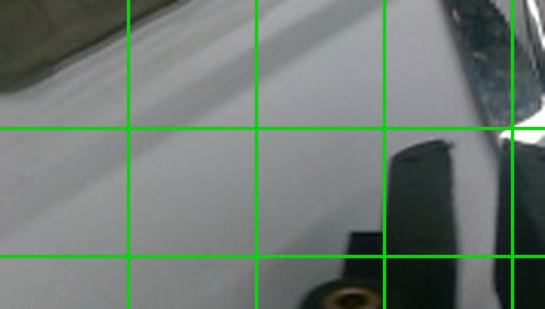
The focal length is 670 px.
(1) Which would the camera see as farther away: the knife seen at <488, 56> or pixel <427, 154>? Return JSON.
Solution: {"result": "knife seen at <488, 56>"}
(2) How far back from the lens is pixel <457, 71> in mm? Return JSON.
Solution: {"result_mm": 149}
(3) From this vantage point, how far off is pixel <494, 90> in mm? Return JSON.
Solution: {"result_mm": 144}
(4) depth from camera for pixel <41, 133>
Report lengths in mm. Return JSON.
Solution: {"result_mm": 156}
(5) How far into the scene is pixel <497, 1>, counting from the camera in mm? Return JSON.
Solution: {"result_mm": 159}
